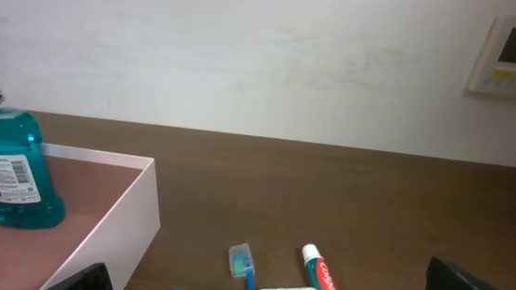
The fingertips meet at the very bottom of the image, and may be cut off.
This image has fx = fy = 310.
Relative to the gripper, the blue mouthwash bottle at (0, 131) is on the left.
